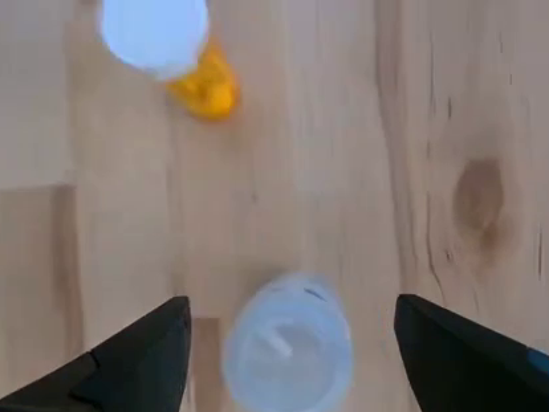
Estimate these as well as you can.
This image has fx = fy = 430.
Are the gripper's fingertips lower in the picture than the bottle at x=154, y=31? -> yes
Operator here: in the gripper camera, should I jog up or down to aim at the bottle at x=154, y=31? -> up
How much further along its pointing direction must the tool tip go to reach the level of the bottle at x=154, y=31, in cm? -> 2.0
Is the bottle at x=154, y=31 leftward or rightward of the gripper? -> left
